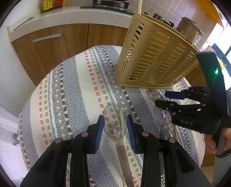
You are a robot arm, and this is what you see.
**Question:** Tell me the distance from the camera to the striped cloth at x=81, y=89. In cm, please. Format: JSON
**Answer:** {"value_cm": 17.0}

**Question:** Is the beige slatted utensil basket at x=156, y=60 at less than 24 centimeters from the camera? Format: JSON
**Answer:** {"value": true}

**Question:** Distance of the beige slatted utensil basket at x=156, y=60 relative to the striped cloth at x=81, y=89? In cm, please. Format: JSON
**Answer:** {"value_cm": 15.1}

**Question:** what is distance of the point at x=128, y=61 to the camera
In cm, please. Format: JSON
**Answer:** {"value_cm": 14.6}

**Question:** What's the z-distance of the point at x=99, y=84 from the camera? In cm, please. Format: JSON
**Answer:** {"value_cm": 18.5}

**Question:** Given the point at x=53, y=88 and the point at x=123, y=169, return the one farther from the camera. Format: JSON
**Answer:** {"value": "point at x=53, y=88"}

